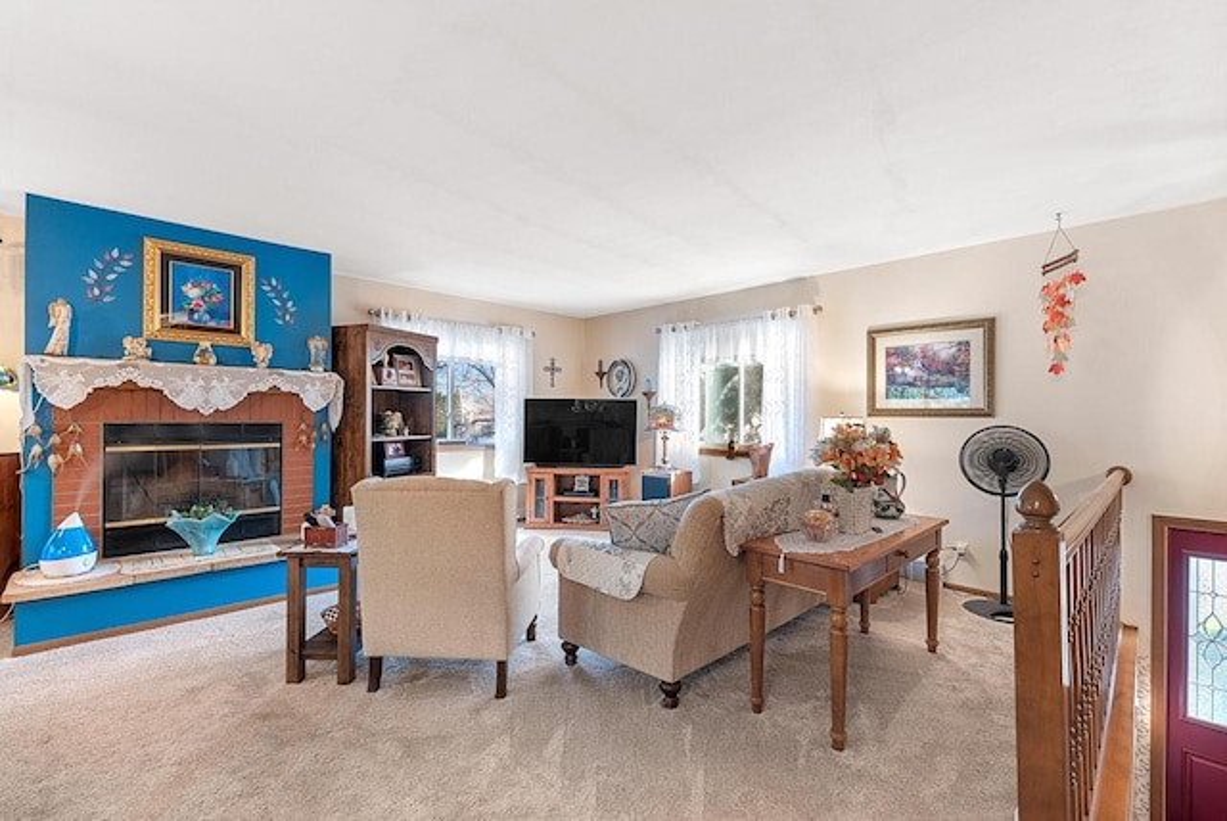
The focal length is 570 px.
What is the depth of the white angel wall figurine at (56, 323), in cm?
312.9
